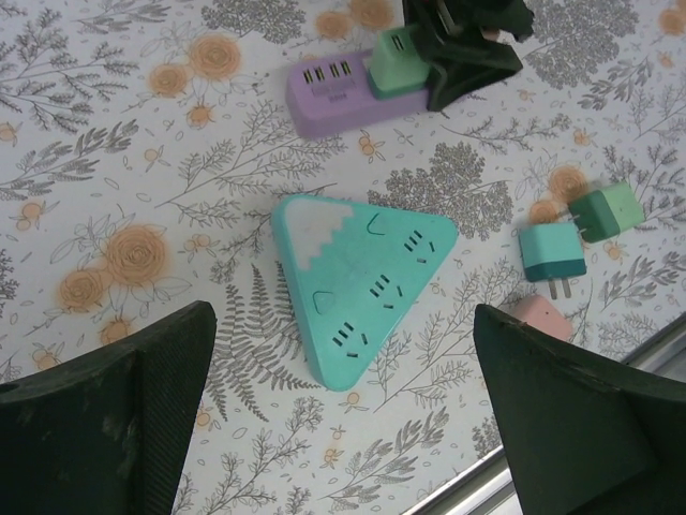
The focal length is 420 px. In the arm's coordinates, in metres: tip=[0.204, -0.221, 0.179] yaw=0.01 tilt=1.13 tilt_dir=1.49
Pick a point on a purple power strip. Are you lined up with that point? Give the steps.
Purple power strip: at (329, 99)
Spot straight below the gripper: (304, 336)
Offset right in the picture ≈ 0.013 m
Offset up in the picture ≈ 0.176 m
Picture right, in the arm's axes = (cos(yaw), sin(yaw)) = (cos(0.01), sin(0.01)) = (1.000, 0.010)
Picture up, in the arm's axes = (-sin(yaw), cos(yaw)) = (-0.010, 1.000)
Move = offset right × picture right + offset up × picture up = 0.013 × (1.000, 0.010) + 0.176 × (-0.010, 1.000) = (0.011, 0.176) m
Target = tip + move = (0.204, -0.221) + (0.011, 0.176) = (0.215, -0.045) m
Length of the move = √(0.011² + 0.176²) = 0.176 m
Lined up (within 0.02 m)? 0.176 ≥ 0.02, so no
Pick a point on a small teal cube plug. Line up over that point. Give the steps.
Small teal cube plug: at (608, 211)
Spot straight below the gripper: (304, 336)
Offset right in the picture ≈ 0.251 m
Offset up in the picture ≈ 0.106 m
Picture right, in the arm's axes = (cos(yaw), sin(yaw)) = (cos(0.01), sin(0.01)) = (1.000, 0.010)
Picture up, in the arm's axes = (-sin(yaw), cos(yaw)) = (-0.010, 1.000)
Move = offset right × picture right + offset up × picture up = 0.251 × (1.000, 0.010) + 0.106 × (-0.010, 1.000) = (0.250, 0.109) m
Target = tip + move = (0.204, -0.221) + (0.250, 0.109) = (0.454, -0.112) m
Length of the move = √(0.250² + 0.109²) = 0.273 m
Lined up before moving (within 0.02 m)? 0.273 ≥ 0.02, so no
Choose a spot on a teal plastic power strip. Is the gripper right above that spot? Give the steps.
Teal plastic power strip: at (360, 262)
Spot straight below the gripper: (304, 336)
Offset right in the picture ≈ 0.037 m
Offset up in the picture ≈ 0.051 m
Picture right, in the arm's axes = (cos(yaw), sin(yaw)) = (cos(0.01), sin(0.01)) = (1.000, 0.010)
Picture up, in the arm's axes = (-sin(yaw), cos(yaw)) = (-0.010, 1.000)
Move = offset right × picture right + offset up × picture up = 0.037 × (1.000, 0.010) + 0.051 × (-0.010, 1.000) = (0.036, 0.051) m
Target = tip + move = (0.204, -0.221) + (0.036, 0.051) = (0.240, -0.170) m
Length of the move = √(0.036² + 0.051²) = 0.062 m
Lined up (within 0.02 m)? 0.062 ≥ 0.02, so no
